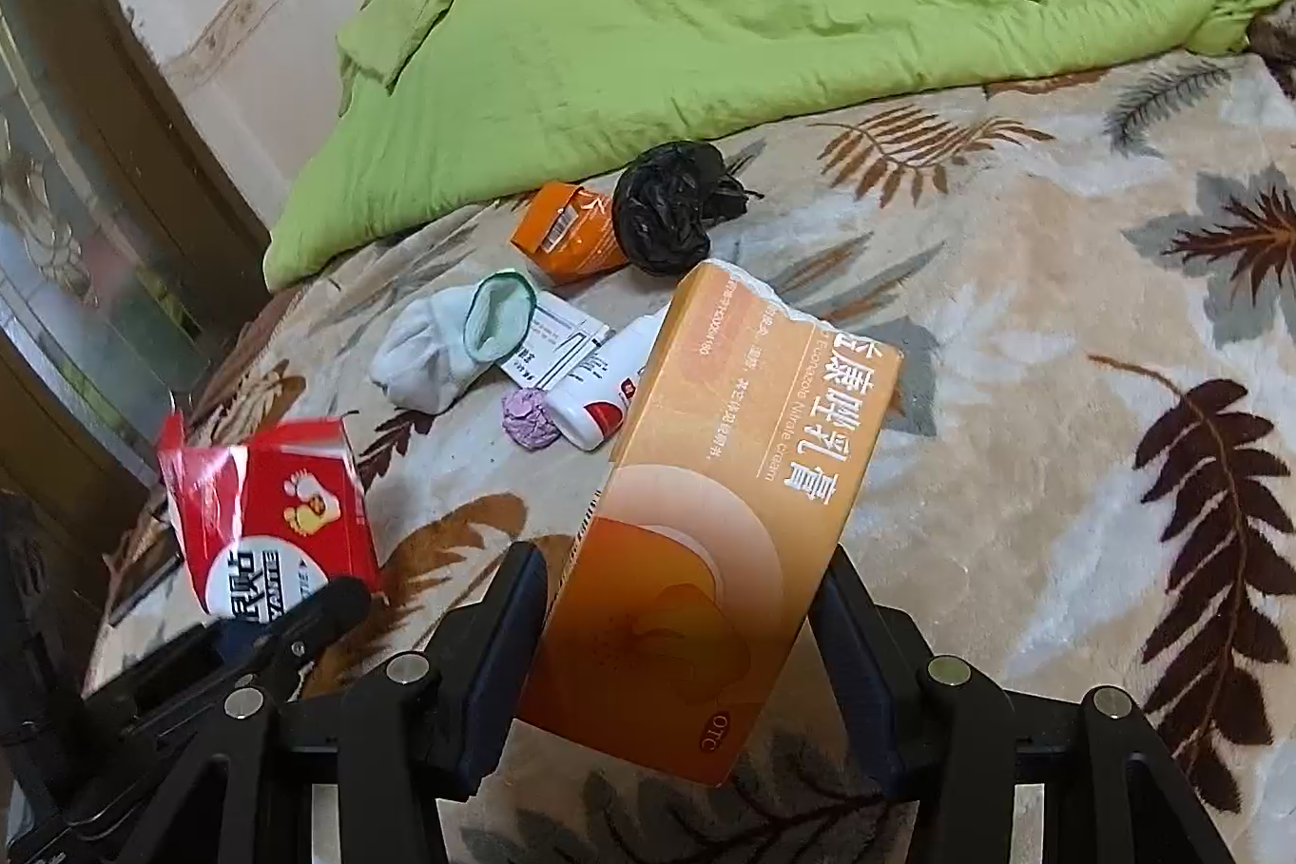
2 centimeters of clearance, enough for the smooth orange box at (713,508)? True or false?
False.
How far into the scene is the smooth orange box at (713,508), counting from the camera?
~10.6 centimeters.
